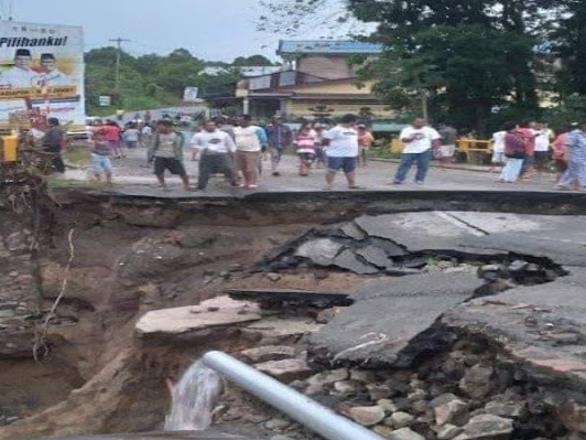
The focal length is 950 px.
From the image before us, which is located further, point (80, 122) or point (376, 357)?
point (80, 122)

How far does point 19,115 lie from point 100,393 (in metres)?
12.3

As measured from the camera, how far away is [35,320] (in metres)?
13.8

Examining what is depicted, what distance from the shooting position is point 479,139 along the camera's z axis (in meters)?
28.6

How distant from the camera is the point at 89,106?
167ft

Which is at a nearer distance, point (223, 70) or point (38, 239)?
point (38, 239)

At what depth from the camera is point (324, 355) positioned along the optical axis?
6.26 metres

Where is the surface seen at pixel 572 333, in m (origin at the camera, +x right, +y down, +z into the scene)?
(1.57, 0.64, 5.37)

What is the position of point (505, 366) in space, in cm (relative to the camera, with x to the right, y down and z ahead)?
(116, 80, 522)

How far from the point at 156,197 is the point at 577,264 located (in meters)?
6.91

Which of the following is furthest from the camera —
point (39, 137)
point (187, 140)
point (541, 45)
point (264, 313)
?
point (187, 140)

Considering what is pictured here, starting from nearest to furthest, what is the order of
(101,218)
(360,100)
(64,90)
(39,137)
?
1. (101,218)
2. (39,137)
3. (64,90)
4. (360,100)

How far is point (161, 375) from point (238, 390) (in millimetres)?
3329

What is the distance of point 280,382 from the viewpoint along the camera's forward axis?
239 inches

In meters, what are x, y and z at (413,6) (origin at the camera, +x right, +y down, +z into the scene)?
(3.68, -6.51, 29.00)

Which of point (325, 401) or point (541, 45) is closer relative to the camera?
point (325, 401)

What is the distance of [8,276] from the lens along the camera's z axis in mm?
13868

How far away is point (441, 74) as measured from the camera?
2756 cm

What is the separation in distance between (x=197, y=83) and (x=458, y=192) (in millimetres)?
63650

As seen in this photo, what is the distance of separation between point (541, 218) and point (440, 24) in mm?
17307

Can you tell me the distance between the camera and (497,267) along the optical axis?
859 cm

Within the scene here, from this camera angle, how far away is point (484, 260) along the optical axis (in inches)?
371

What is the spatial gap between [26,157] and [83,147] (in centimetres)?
952
